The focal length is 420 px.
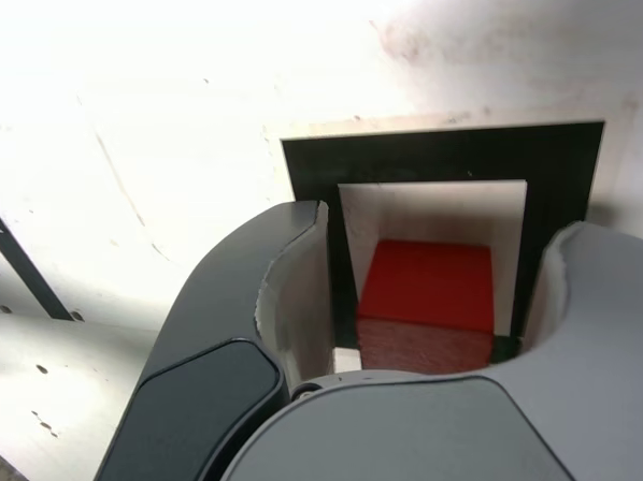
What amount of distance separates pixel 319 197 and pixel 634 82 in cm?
9.8

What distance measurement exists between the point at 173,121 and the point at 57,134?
59 mm

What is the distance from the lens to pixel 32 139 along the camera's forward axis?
0.588 feet

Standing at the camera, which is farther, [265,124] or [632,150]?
[265,124]

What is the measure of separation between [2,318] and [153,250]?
172mm

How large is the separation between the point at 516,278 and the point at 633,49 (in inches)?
3.10

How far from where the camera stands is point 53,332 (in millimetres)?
279

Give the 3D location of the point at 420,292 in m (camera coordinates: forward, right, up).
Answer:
(0.133, 0.032, -0.017)

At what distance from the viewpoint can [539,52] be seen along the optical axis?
11.0 centimetres

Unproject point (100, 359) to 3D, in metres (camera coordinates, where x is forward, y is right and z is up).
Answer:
(0.282, -0.150, -0.081)

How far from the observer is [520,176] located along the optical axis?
0.13 m

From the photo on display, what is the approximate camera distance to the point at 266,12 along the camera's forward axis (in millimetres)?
123

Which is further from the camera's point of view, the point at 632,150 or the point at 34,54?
the point at 34,54

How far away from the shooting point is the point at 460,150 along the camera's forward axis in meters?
0.13

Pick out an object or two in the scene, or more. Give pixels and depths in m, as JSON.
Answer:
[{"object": "red cube", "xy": [424, 293], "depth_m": 0.133}]

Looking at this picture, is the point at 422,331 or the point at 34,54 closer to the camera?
the point at 422,331

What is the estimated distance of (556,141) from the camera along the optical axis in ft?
0.40

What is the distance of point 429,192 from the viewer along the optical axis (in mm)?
142
